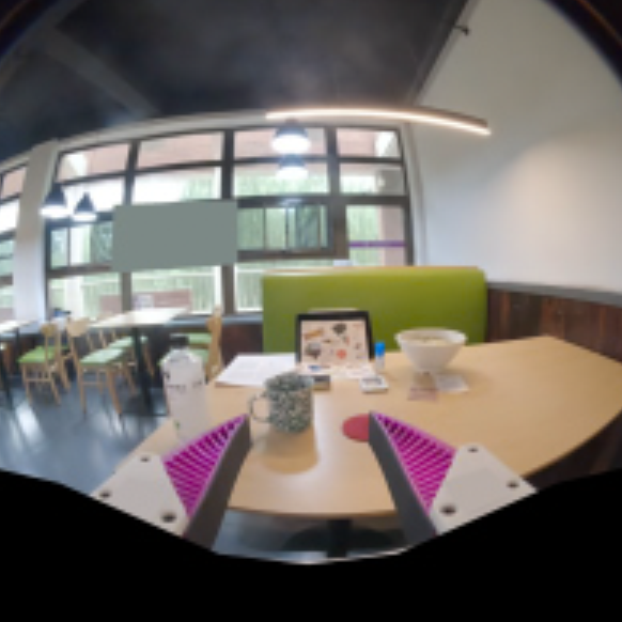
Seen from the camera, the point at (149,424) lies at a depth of 182 centimeters.
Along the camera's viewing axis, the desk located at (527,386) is 52 centimeters out.
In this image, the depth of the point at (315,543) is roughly 87 centimeters.
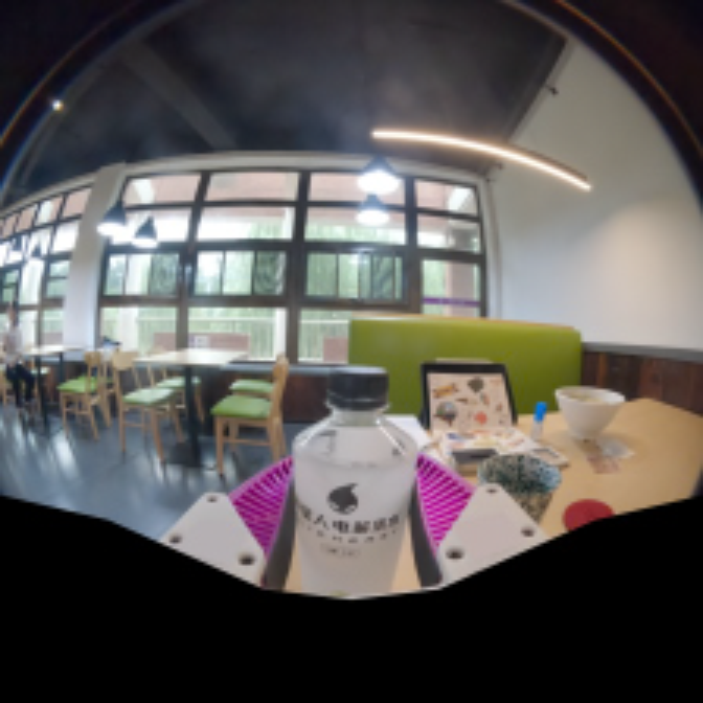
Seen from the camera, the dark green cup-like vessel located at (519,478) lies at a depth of 23 centimeters.
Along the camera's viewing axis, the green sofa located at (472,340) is 120 centimeters out.
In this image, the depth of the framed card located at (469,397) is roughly 63 centimeters.
